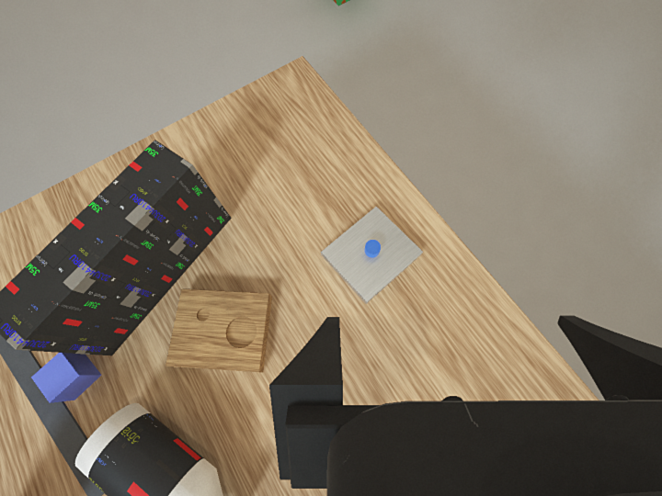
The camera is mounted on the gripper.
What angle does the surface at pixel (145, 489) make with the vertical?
about 86°
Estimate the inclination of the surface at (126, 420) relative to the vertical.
about 37°
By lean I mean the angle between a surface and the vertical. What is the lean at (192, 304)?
about 90°
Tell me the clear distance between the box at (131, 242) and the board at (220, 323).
about 1.8 centimetres
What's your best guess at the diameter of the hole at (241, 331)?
about 3.0 centimetres
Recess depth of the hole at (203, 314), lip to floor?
about 0.3 centimetres
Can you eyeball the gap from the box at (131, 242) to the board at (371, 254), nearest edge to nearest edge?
about 11.1 centimetres
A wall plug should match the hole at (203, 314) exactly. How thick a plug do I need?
about 1.3 centimetres
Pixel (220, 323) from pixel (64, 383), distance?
about 14.1 centimetres
